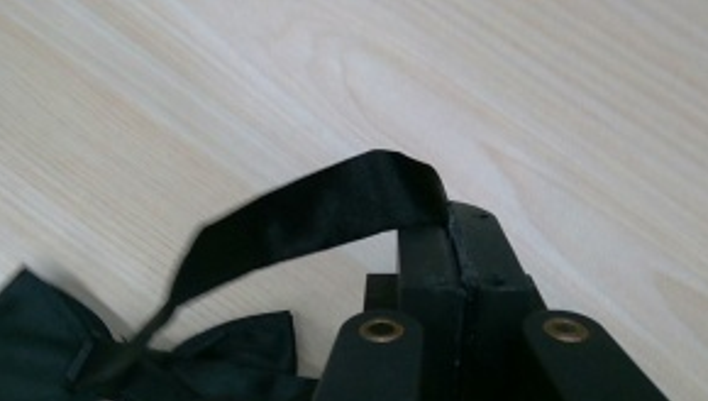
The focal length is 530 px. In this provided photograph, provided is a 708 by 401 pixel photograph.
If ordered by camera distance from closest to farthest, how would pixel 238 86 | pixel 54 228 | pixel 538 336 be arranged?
1. pixel 538 336
2. pixel 54 228
3. pixel 238 86

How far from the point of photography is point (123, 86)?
0.21 m

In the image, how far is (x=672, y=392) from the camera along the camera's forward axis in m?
0.19

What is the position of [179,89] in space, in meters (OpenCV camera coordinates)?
(-0.067, -0.043, 0.212)

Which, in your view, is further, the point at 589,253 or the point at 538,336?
the point at 589,253

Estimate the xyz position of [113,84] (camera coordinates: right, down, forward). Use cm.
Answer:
(-9.1, -4.4, 21.1)

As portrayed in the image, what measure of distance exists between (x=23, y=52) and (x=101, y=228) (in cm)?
7.8

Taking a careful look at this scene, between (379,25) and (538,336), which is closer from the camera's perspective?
(538,336)

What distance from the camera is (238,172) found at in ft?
0.67

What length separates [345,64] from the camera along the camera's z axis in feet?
0.72

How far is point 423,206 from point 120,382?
122 millimetres

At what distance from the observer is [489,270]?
82mm

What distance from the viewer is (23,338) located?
0.587 ft

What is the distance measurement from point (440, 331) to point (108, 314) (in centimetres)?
14.4

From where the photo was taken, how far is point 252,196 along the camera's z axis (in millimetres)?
202

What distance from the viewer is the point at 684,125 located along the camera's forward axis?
22.6 centimetres

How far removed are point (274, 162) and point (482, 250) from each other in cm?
13.0
